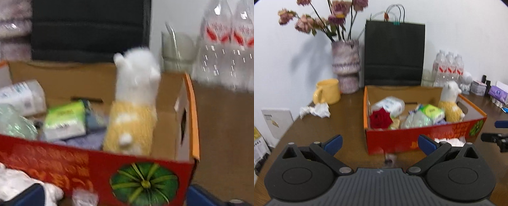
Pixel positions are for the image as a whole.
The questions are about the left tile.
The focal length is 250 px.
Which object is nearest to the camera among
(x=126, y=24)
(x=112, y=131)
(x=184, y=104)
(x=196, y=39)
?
(x=112, y=131)

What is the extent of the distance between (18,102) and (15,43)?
0.932ft

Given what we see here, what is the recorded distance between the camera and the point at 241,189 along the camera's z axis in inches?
10.23

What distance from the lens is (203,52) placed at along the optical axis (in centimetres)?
52.7

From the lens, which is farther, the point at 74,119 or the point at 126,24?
the point at 126,24

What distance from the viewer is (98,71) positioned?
1.369 feet

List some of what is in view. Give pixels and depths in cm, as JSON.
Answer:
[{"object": "box", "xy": [56, 159], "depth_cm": 21.1}]

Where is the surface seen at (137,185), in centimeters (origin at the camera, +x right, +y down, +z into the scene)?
(1.0, 7.2, 20.8)

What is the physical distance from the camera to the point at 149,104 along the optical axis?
0.301 m

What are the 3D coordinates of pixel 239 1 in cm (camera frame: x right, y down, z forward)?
(25.7, -23.8, 49.6)

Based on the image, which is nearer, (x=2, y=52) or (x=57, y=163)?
(x=57, y=163)

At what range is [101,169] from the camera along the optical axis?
0.676 ft

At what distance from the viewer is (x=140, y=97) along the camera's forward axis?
0.293m

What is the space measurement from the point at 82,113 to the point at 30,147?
0.099m

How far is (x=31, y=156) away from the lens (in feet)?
0.706

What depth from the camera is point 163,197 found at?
21.0 cm

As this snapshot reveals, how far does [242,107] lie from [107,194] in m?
0.366

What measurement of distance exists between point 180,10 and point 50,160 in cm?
47.7
